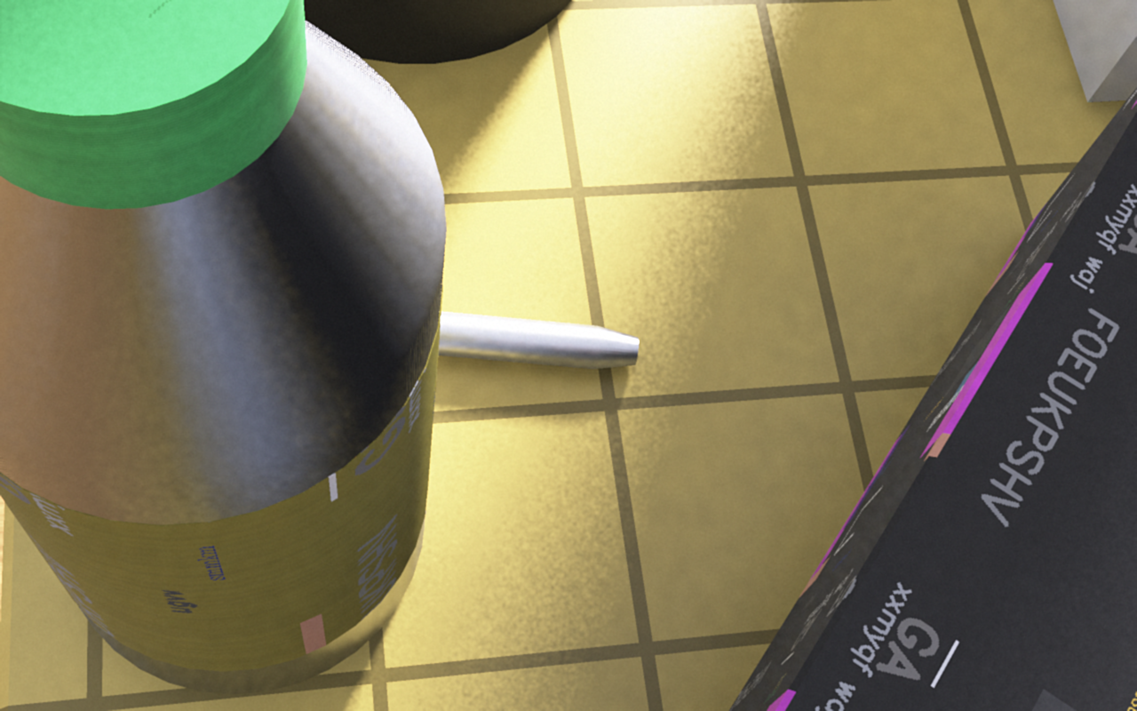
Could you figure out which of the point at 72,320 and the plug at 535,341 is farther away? plug at 535,341
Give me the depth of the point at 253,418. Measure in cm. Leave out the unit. 13.4
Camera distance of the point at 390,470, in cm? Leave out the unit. 16.7
